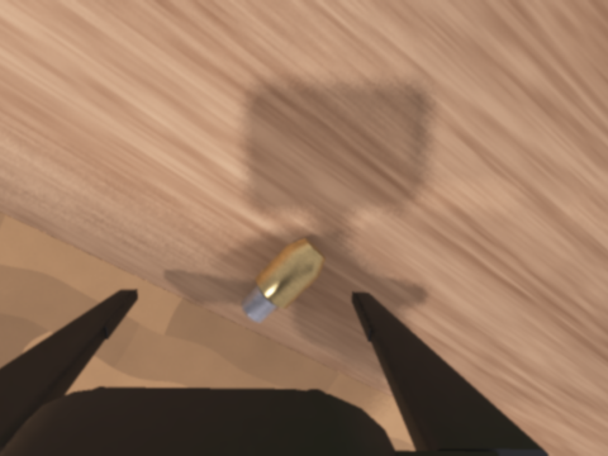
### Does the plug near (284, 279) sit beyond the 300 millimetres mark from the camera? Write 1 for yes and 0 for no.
0

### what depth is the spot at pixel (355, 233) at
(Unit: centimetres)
Approx. 16.8 centimetres

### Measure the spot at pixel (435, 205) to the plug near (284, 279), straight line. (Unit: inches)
Approx. 3.0 inches

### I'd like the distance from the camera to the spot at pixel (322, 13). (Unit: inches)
Approx. 5.5 inches

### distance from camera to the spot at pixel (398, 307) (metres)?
Approx. 0.184 metres

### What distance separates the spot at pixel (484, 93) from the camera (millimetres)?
Approx. 159 millimetres

